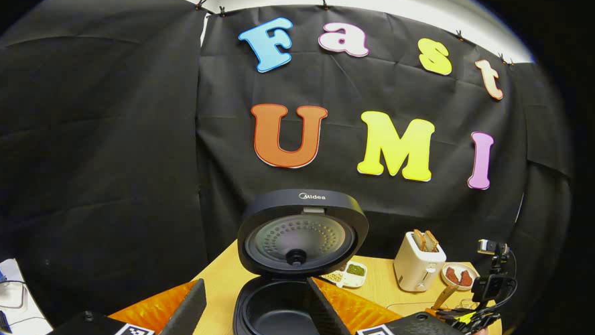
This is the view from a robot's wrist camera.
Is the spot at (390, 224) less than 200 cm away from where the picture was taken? yes
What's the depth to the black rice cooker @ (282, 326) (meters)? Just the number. 0.318
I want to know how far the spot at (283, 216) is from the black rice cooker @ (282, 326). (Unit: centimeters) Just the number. 28.4
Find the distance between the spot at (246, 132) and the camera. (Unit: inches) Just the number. 34.9
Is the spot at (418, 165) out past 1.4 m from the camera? no
